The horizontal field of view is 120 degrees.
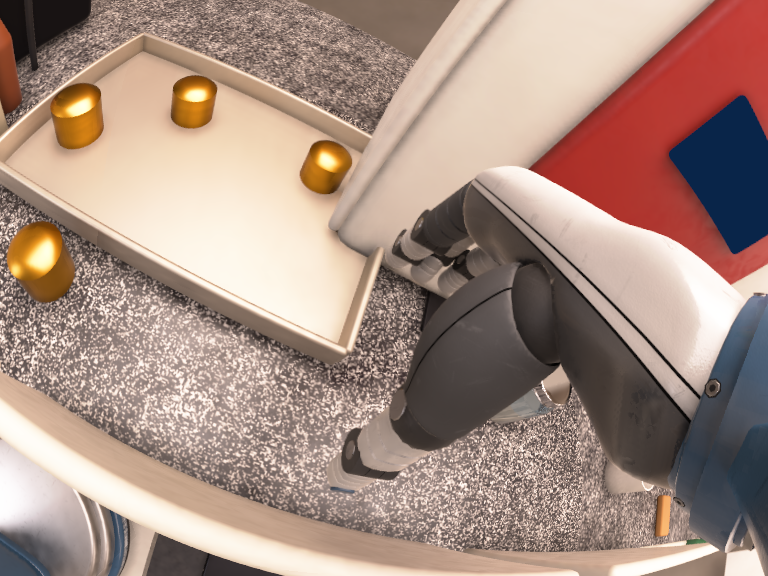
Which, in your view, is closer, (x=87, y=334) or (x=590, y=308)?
(x=590, y=308)

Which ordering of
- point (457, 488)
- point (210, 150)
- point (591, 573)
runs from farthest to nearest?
point (210, 150) → point (457, 488) → point (591, 573)

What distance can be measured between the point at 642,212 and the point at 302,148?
1.752 feet

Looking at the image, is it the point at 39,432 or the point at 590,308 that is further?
the point at 39,432

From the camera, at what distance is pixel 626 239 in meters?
0.078

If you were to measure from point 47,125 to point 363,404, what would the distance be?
0.682 meters

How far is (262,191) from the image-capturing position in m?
0.527

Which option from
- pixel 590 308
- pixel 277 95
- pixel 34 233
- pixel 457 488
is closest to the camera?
pixel 590 308

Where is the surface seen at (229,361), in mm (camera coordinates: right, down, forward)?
(-189, 90, 416)

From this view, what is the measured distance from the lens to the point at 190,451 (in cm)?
34.8

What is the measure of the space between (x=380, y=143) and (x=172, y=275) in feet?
0.944

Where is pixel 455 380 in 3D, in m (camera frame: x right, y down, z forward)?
(0.022, 0.029, 0.110)

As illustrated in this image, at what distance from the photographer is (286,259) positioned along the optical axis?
498 mm

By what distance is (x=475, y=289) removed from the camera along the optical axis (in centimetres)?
10.9

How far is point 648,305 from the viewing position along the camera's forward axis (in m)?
0.067

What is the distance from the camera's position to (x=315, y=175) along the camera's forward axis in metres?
0.543

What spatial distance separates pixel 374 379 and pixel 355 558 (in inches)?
12.90

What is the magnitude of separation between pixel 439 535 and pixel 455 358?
46.4 centimetres

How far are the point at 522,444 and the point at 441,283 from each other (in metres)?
0.436

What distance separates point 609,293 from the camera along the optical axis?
76 mm

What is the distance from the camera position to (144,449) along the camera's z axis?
323 mm

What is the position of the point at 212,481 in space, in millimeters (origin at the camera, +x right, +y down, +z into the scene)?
(-194, 219, 345)

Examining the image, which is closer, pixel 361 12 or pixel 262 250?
pixel 262 250
